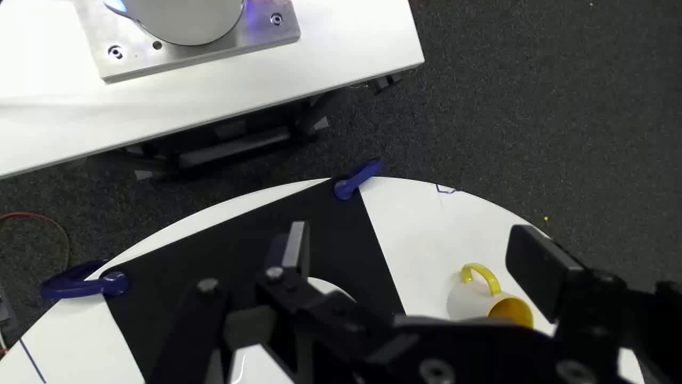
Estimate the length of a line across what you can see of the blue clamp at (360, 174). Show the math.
Real size ≈ 8.6 cm
Edge pixels: (336, 196), (378, 158)
Size in pixels = sqrt((378 - 336)^2 + (196 - 158)^2) = 57 px
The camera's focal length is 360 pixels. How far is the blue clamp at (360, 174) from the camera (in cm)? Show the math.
Depth = focal length * real size / size in pixels = 360 * 8.6 / 57 = 54.3 cm
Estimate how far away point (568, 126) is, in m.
1.543
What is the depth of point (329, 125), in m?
1.303
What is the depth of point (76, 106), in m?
0.452
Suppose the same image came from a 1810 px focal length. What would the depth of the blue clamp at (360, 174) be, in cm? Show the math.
Depth = focal length * real size / size in pixels = 1810 * 8.6 / 57 = 273.1 cm
